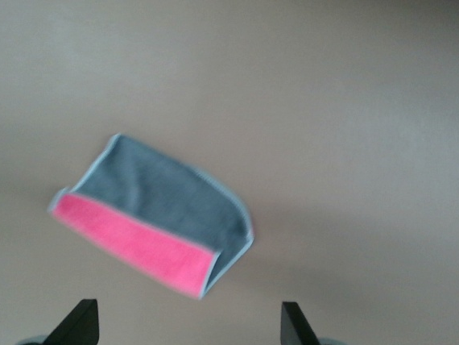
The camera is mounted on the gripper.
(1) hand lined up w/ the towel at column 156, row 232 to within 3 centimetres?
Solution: nope
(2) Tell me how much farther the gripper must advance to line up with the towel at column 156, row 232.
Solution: Around 28.2 centimetres forward.
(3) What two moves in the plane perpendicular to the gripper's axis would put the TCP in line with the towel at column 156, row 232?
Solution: It's 6.7 centimetres left and 2.7 centimetres down.
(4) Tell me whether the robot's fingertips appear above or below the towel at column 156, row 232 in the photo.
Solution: The robot's fingertips appear below the towel at column 156, row 232 in the photo.
